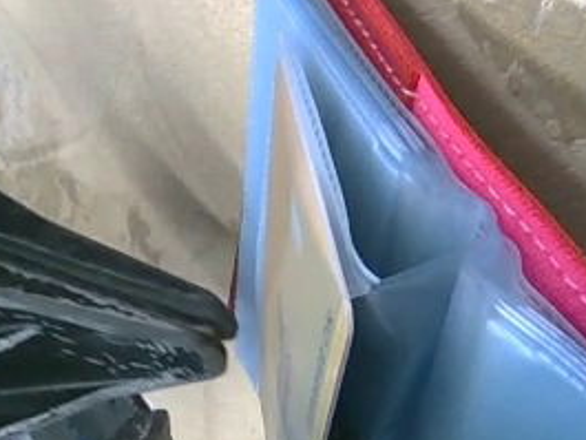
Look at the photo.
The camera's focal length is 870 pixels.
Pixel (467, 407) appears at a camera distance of 116 mm.
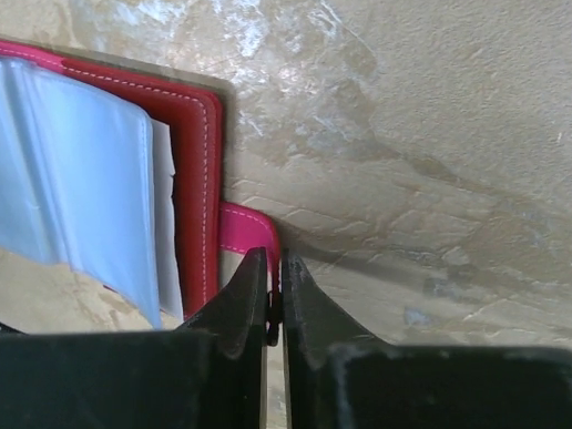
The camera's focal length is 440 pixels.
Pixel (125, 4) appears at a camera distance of 128 mm.
